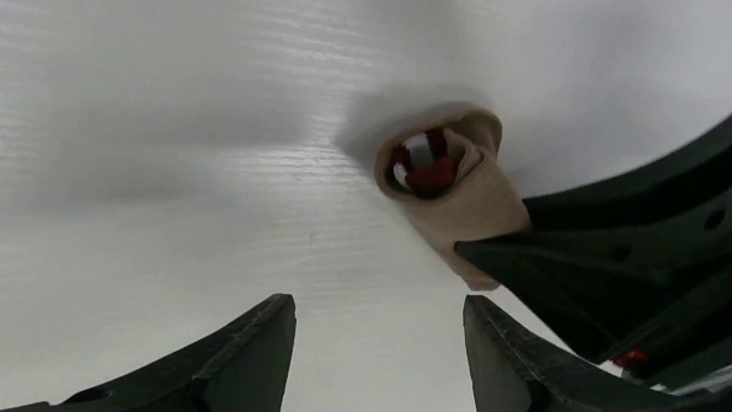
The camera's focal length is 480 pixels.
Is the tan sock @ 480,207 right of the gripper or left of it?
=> right
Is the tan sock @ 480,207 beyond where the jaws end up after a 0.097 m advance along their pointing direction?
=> No.
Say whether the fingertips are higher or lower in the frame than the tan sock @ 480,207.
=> Lower.
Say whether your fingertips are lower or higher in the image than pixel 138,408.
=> Higher.
